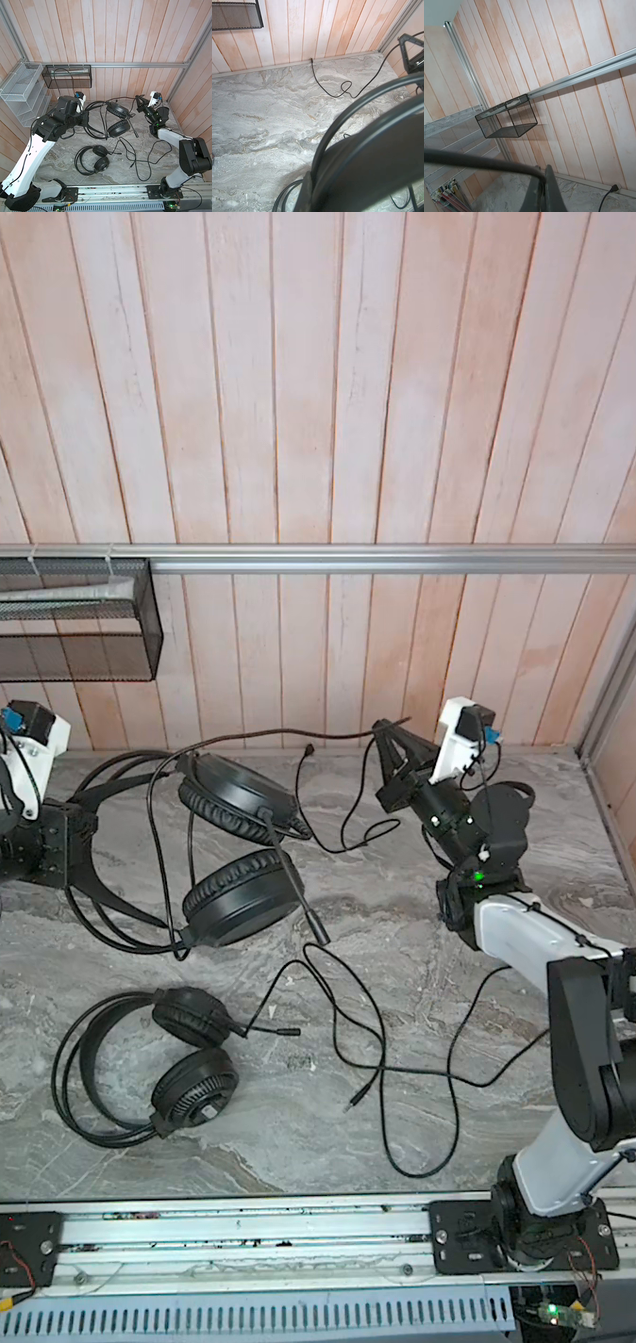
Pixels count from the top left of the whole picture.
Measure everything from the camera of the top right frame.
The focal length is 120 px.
Seen from the camera, the surface at (452, 38) lies at a depth of 79 cm.
The camera sees the surface at (507, 36) at a depth of 54 cm.
The camera is separated from the surface at (438, 126) by 62 cm.
The camera is separated from the surface at (473, 125) by 79 cm.
